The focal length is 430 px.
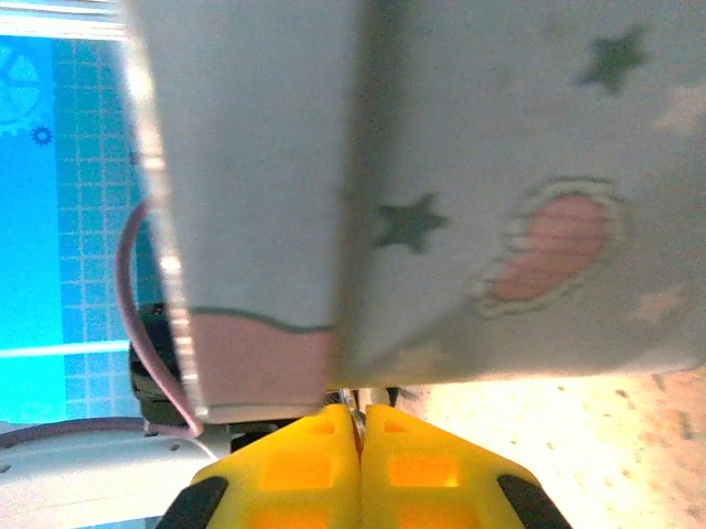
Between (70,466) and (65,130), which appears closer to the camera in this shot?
(70,466)

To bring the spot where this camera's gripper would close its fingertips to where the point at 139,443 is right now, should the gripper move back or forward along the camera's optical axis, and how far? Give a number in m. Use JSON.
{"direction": "forward", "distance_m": 0.169}

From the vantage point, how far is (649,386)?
8.3 cm

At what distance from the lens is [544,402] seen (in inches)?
4.63

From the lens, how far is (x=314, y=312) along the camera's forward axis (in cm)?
4.7

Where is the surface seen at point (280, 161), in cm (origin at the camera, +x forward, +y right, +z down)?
(3.5, -0.6, -0.9)

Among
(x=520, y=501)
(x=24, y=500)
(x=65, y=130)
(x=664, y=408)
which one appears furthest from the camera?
(x=65, y=130)

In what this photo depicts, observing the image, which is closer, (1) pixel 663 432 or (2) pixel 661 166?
(2) pixel 661 166

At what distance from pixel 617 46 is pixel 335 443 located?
66 millimetres

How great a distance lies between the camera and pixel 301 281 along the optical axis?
44 millimetres

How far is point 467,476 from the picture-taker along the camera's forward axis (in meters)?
0.06

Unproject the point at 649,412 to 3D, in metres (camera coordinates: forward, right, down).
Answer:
(0.084, 0.058, 0.028)

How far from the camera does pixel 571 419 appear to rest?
0.349ft

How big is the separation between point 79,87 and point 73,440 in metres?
0.61

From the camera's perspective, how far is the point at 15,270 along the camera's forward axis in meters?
0.65

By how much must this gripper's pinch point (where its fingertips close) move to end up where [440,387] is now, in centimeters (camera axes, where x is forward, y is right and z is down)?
(10.4, 3.8, 1.9)

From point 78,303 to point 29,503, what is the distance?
0.49 metres

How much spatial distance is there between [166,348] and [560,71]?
0.761 feet

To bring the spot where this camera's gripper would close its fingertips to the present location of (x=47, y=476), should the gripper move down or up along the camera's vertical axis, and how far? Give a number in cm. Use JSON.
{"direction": "down", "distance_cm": 8.5}

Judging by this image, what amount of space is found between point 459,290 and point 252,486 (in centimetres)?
4.1

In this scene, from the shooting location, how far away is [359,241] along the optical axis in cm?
4.2

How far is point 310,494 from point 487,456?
0.095 feet

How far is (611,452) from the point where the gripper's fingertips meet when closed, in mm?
55

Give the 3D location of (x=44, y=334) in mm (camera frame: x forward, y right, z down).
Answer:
(651, -472, 100)

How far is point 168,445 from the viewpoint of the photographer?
258mm

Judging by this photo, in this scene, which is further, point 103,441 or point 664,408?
point 103,441

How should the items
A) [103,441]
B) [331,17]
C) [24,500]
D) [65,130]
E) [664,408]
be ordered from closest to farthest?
[331,17] < [664,408] < [24,500] < [103,441] < [65,130]
